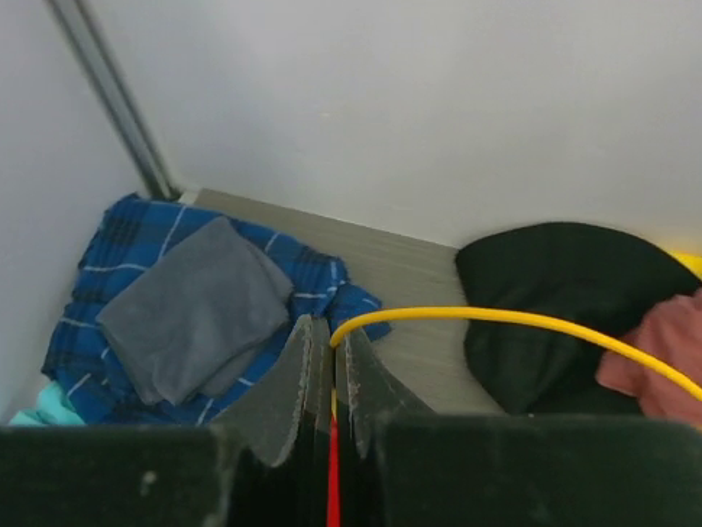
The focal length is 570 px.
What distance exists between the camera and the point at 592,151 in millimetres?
492

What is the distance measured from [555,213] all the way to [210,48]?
0.38 m

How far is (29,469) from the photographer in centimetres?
3.2

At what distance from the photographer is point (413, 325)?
623mm

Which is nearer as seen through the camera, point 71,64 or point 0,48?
point 0,48

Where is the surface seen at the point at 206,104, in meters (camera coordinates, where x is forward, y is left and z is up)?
(0.617, 0.158, 0.173)

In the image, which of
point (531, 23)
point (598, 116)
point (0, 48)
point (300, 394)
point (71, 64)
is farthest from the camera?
point (71, 64)

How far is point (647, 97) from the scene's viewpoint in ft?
1.42

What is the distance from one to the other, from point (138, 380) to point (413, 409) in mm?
522

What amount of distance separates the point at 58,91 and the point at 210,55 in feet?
0.53

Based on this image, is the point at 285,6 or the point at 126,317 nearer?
the point at 285,6

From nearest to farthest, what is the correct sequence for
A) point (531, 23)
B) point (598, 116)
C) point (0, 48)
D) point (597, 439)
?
point (597, 439)
point (531, 23)
point (598, 116)
point (0, 48)

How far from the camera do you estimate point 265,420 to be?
80mm

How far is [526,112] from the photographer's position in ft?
1.58

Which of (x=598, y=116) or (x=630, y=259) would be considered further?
(x=630, y=259)

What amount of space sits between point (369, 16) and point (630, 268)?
327 millimetres

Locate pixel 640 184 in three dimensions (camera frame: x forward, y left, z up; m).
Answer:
(0.504, -0.256, 0.070)

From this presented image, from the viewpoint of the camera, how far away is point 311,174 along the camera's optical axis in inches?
25.82

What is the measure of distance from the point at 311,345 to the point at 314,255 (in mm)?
504

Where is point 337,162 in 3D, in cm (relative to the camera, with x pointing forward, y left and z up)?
(62.2, 1.4, 11.0)

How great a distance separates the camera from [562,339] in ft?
1.69

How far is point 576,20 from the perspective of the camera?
1.326ft

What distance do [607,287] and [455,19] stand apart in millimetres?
277
